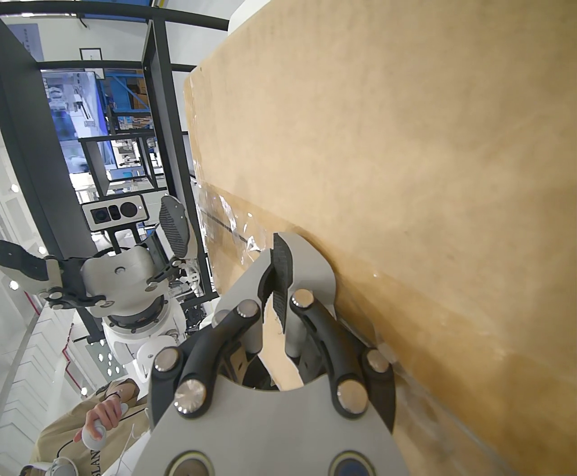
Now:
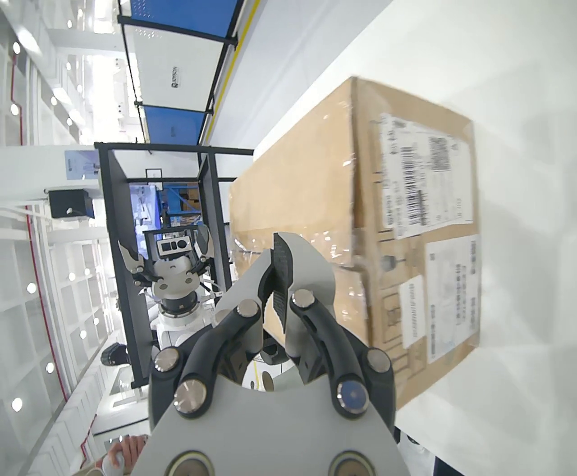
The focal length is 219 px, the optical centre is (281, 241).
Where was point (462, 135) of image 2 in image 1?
out of view
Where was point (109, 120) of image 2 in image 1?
out of view
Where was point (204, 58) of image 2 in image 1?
out of view
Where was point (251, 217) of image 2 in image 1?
[231, 170]
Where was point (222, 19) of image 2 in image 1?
out of view
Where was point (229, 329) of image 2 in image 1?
on the gripper
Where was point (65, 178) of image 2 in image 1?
out of view
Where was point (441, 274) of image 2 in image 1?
out of view
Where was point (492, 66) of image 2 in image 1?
out of view
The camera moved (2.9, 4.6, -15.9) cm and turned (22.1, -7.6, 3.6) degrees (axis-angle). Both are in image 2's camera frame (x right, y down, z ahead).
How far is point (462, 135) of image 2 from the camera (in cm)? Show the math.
Same point in image 1: out of view, so can't triangulate
Depth ≈ 19.4 cm
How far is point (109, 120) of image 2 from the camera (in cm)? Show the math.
Same point in image 1: out of view, so can't triangulate
Depth ≈ 393.8 cm
